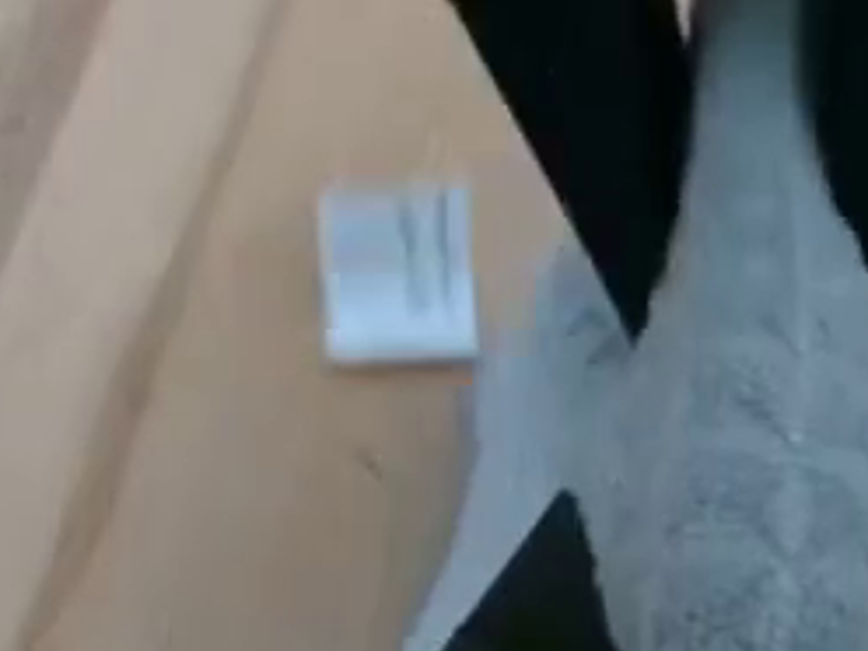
Question: will need to grip the small white tag, how wide is it
Answer: Around 3.5 cm, I'd say.

Question: depth of the small white tag
Answer: 26.5 cm, roughly.

